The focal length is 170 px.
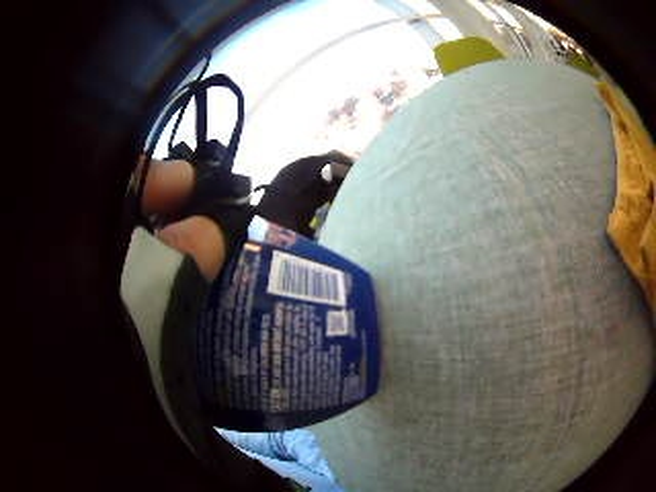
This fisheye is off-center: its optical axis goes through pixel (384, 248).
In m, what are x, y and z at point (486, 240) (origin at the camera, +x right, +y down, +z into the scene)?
(0.057, -0.004, 0.083)

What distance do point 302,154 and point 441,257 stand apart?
342.8cm

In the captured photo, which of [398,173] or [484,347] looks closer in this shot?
[484,347]

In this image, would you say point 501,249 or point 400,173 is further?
point 400,173

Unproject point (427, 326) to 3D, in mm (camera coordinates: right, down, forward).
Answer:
(24, 45, 86)

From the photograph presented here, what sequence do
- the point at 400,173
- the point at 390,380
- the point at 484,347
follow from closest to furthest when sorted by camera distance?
the point at 484,347 → the point at 390,380 → the point at 400,173

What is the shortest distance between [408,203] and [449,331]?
0.330 feet

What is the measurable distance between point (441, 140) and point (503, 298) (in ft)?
0.491

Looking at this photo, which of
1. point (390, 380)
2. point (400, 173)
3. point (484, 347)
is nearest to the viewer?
point (484, 347)

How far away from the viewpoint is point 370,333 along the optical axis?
0.098 metres

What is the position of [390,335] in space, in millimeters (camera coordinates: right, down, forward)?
(4, 57, 101)

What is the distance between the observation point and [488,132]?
4.07 inches

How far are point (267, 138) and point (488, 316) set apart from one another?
148.81 inches

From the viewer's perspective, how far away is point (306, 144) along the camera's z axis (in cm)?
257.4

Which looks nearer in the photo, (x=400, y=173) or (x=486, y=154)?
(x=486, y=154)

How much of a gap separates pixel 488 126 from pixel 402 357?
0.197m

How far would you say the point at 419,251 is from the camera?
0.367ft

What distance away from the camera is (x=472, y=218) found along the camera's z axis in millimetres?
94

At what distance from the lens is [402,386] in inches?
3.12

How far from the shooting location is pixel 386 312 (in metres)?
0.110

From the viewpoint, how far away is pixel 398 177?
0.528ft

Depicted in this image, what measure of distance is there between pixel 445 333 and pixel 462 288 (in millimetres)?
26

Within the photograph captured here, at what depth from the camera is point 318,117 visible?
240.0 centimetres
